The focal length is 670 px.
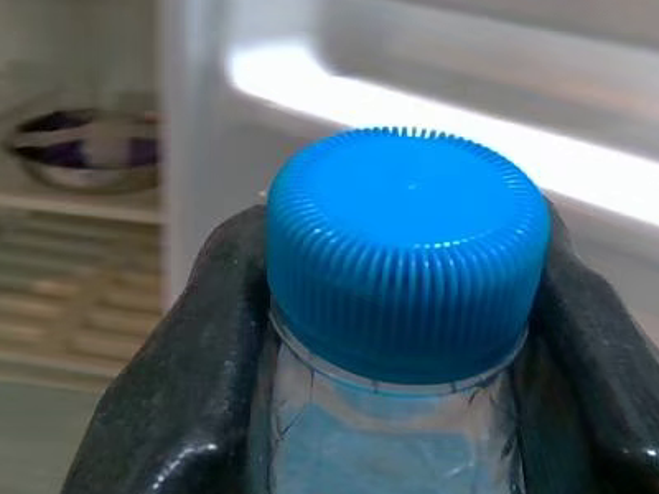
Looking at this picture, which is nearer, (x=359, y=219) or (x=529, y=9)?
(x=359, y=219)

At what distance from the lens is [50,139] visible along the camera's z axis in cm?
54.3

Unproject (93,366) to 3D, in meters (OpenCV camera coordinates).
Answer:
(-0.203, 0.102, 0.580)

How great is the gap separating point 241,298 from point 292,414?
15 millimetres

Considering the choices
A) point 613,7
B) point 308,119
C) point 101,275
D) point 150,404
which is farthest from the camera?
point 101,275

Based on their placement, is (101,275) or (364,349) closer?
(364,349)

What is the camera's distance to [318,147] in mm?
80

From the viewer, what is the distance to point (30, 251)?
75.9cm

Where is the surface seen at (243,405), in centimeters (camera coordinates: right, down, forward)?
(-0.8, 1.4, 6.2)

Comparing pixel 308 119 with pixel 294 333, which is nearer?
pixel 294 333

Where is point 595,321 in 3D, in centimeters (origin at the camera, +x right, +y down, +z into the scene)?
(2.6, 0.7, 6.6)

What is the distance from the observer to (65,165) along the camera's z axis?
0.507 meters

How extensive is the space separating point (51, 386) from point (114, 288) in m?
0.139

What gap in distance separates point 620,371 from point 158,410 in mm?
42

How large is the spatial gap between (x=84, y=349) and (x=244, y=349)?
579mm

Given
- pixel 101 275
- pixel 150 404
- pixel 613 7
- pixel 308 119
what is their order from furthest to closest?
pixel 101 275, pixel 308 119, pixel 613 7, pixel 150 404

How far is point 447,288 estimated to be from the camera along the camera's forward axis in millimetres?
62

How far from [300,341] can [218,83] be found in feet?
0.493

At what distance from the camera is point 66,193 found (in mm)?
505

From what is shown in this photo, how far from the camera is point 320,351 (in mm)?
69

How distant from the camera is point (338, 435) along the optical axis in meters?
0.075

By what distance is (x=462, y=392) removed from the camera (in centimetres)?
7.0

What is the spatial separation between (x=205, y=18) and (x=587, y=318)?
0.526 ft
